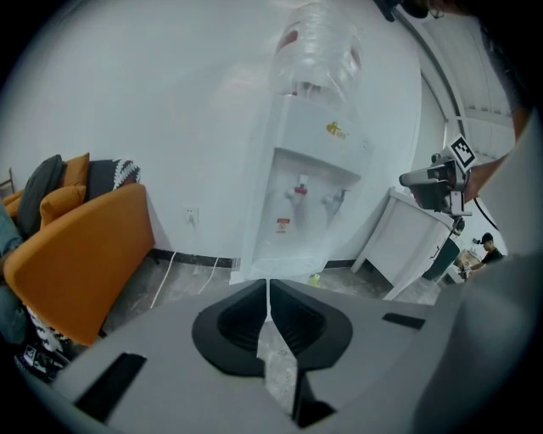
**Question:** Tell me the distance from the viewpoint to the point at column 232, row 218.
**Answer:** 25.3 in

**Question:** Would the point at column 230, row 157 be farther from the viewpoint than the point at column 333, row 286? Answer yes or no.
**Answer:** no

**Question:** what is distance between the point at column 322, row 282 and the point at column 230, row 157
**Answer:** 39.2 in

